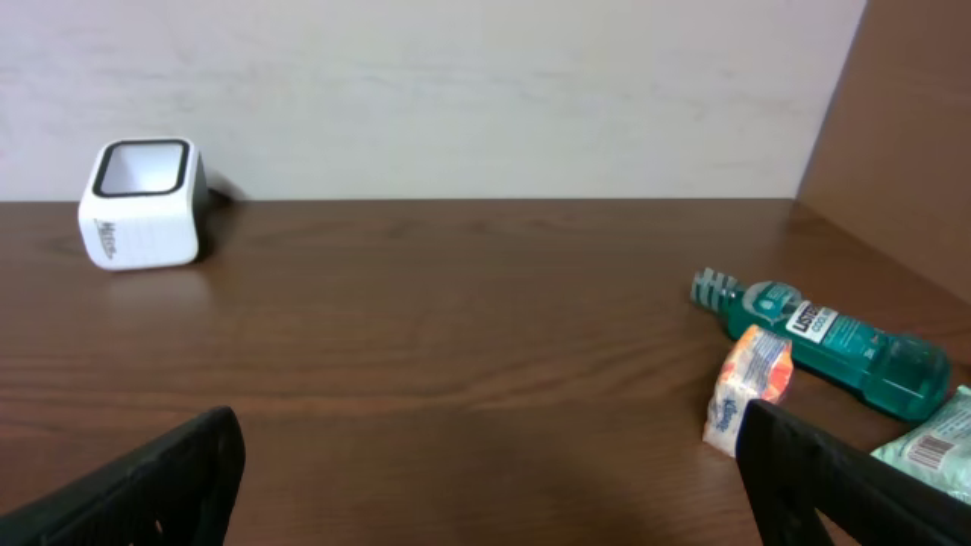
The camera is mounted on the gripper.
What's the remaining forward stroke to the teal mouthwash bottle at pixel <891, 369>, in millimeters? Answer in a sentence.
Projected onto the approach axis, the distance from the fingertips to the teal mouthwash bottle at pixel <891, 369> comes to 206 millimeters.
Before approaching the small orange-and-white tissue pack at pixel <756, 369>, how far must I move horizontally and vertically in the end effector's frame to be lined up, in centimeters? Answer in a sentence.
To center the small orange-and-white tissue pack at pixel <756, 369> on the tool axis, the gripper moves 16.7 centimeters right and 10.8 centimeters down.
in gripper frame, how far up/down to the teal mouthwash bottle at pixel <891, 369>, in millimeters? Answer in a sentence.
The up/down move of the end effector in its own frame that lines it up with the teal mouthwash bottle at pixel <891, 369> is 129 millimeters down.
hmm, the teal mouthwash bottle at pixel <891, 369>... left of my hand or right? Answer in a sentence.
With respect to the fingers, the teal mouthwash bottle at pixel <891, 369> is located on the right.
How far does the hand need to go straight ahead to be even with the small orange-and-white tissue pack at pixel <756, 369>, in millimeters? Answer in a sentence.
The along-axis distance from the fingertips to the small orange-and-white tissue pack at pixel <756, 369> works out to 176 millimeters.
